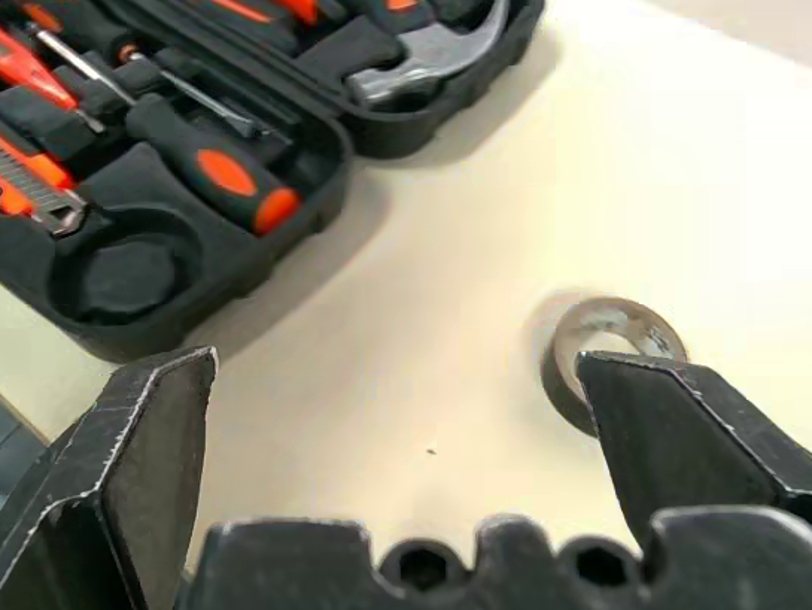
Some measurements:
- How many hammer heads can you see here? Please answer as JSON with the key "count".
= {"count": 1}
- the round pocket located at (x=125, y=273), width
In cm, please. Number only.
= 5.9
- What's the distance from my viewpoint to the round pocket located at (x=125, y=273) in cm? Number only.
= 23.2
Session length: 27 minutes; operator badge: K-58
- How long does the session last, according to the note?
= 27 minutes
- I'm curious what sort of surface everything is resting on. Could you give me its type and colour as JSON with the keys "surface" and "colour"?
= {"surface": "tabletop", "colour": "cream"}
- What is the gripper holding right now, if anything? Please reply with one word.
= Nothing
